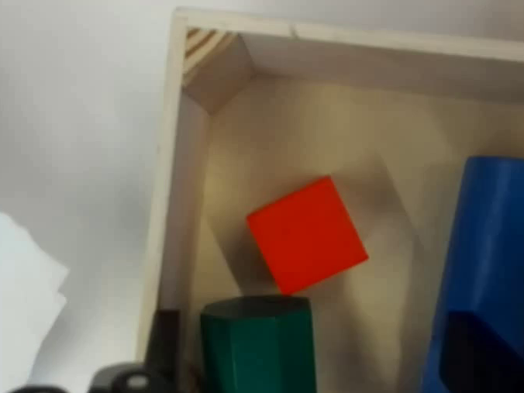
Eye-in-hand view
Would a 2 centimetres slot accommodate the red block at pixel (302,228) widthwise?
no
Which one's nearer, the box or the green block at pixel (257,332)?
The green block is closer.
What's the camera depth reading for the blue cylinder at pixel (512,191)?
Looks like 18.3 centimetres.
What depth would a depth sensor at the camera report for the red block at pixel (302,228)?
Depth: 19.3 centimetres.
